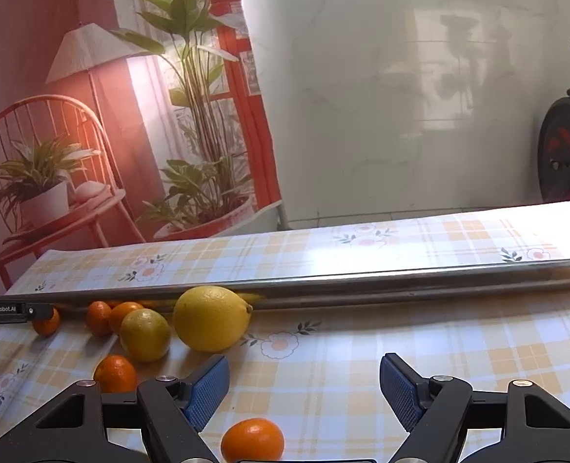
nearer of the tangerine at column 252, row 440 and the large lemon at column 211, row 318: The tangerine
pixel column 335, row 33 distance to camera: 1148mm
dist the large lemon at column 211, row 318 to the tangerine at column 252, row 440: 110mm
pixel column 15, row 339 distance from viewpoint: 364mm
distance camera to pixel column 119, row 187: 940mm
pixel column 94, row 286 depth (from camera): 437mm
